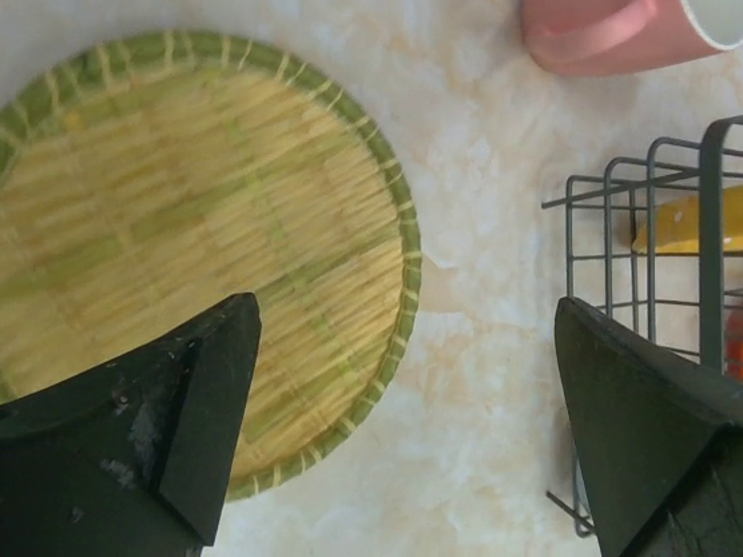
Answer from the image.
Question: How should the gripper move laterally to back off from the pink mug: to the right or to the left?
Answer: left

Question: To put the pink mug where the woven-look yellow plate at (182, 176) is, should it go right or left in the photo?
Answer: left

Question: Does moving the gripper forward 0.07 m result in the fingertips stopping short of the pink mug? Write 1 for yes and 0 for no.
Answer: 1

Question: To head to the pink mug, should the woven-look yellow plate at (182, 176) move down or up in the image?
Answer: up

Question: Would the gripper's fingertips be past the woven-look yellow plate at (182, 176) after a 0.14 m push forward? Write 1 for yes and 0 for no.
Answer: 1

